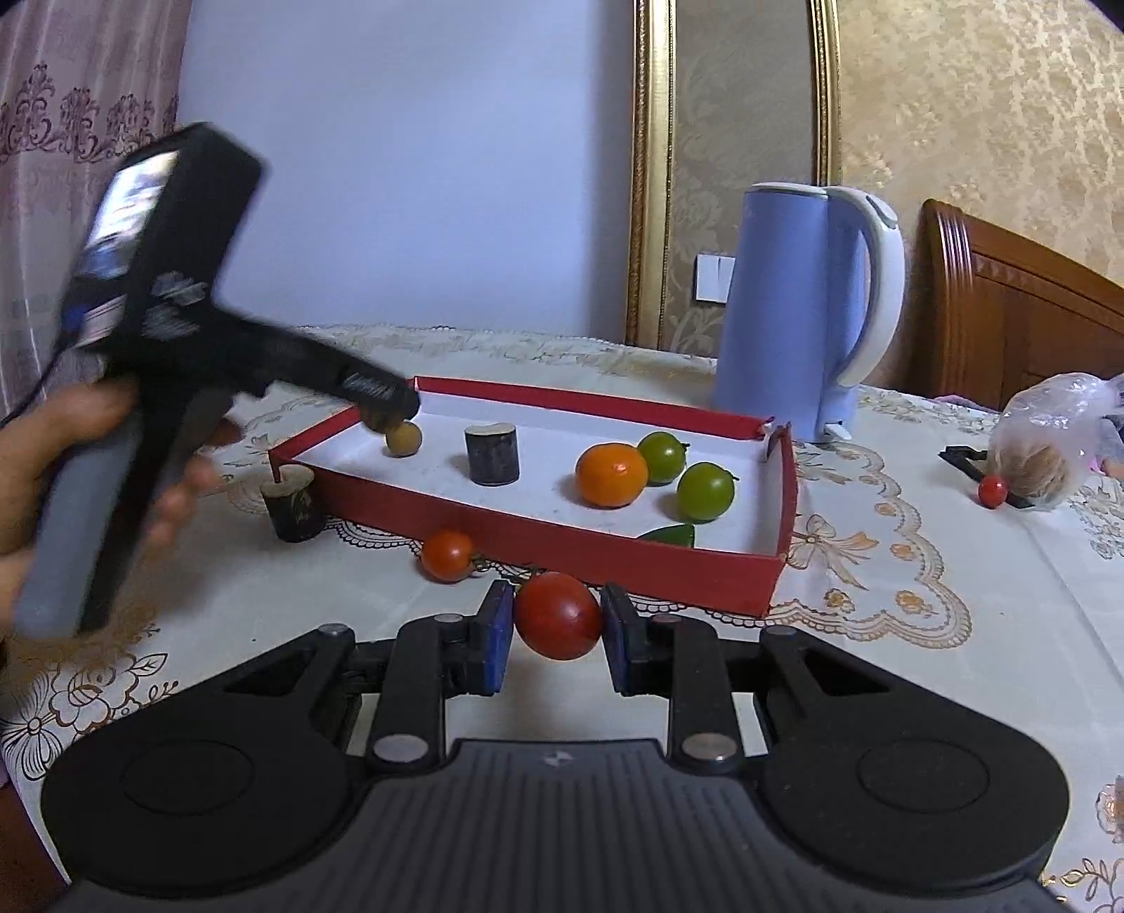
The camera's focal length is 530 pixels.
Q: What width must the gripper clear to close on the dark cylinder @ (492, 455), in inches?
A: 1.3 inches.
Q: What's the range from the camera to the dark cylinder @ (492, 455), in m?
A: 0.335 metres.
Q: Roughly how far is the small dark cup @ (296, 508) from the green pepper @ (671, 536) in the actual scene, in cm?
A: 20.3 centimetres.
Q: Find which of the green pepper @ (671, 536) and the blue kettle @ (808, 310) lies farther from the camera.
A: The blue kettle.
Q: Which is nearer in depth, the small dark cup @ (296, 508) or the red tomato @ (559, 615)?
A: The red tomato.
